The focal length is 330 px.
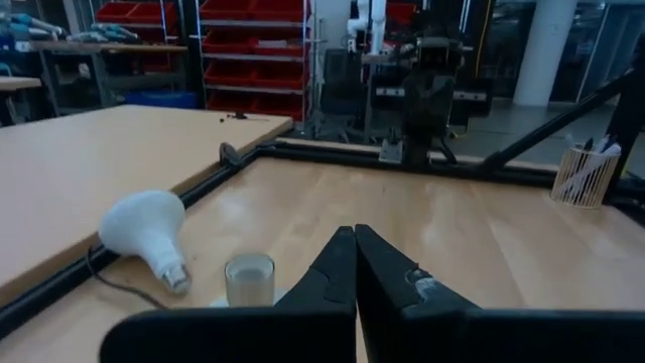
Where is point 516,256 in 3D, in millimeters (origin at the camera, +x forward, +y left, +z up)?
(432, -255, -97)

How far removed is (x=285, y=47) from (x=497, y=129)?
2.932m

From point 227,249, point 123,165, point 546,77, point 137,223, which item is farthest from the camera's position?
point 546,77

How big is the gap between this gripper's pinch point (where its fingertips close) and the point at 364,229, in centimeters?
0.9

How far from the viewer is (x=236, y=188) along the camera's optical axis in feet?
1.964

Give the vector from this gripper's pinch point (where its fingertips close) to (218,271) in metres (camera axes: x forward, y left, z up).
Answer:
(0.268, 0.134, -0.083)

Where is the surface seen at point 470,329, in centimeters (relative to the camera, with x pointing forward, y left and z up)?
(3.8, -1.7, -1.7)

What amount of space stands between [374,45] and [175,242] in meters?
2.478

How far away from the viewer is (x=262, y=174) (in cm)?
66.4

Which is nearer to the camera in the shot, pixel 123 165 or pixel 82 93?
pixel 123 165

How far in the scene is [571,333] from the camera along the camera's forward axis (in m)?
0.036

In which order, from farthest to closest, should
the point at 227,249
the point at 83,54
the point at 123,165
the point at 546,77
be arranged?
the point at 546,77, the point at 83,54, the point at 123,165, the point at 227,249

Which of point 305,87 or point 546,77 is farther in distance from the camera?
point 546,77

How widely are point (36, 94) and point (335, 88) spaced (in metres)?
2.788

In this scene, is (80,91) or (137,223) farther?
(80,91)

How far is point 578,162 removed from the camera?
57.3 cm

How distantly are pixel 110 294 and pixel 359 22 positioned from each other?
258.9 cm

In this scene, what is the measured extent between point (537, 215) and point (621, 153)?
21.0cm

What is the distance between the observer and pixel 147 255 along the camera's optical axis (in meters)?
0.345

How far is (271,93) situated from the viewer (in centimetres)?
339.1

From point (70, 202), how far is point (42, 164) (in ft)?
0.755

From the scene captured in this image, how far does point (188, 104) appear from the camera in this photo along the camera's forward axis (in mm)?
3198

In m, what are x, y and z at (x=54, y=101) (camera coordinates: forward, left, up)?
(3.038, 2.546, 0.778)

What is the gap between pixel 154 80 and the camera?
3429 millimetres

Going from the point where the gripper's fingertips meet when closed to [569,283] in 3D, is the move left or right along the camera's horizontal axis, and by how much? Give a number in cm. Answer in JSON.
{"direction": "right", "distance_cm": 28.1}

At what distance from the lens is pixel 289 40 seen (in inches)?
126.98

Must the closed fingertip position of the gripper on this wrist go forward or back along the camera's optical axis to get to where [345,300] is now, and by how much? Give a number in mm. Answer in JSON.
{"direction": "back", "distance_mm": 49}
